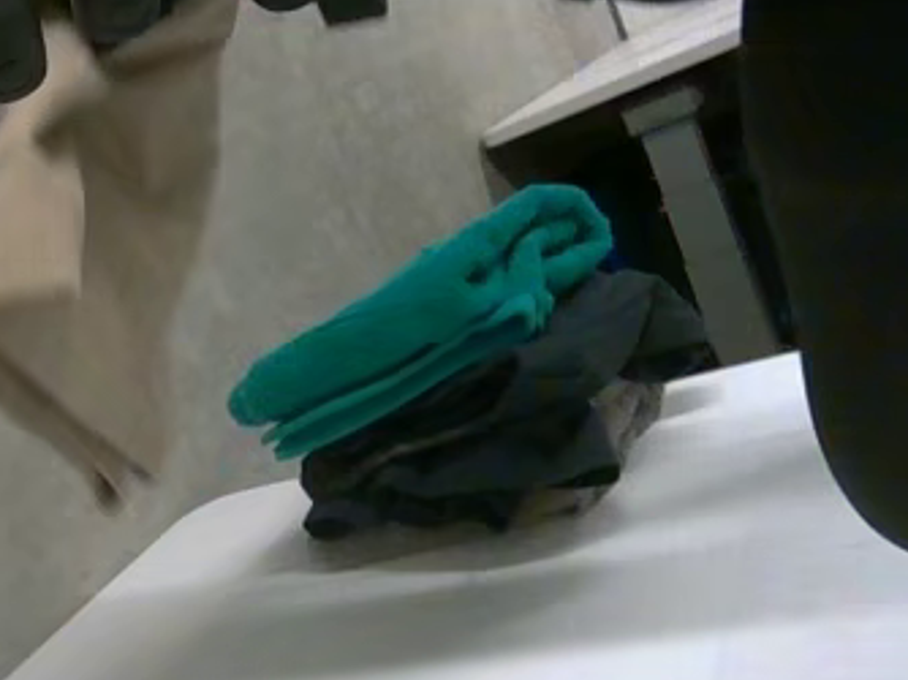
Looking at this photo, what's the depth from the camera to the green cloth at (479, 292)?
About 57.5 centimetres from the camera.
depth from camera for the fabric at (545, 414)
I'd say 58.2 centimetres.
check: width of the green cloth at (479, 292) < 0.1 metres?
Yes.
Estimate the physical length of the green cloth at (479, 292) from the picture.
It's 24.5 centimetres long.
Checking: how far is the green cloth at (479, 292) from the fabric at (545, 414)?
Approximately 7.6 centimetres.
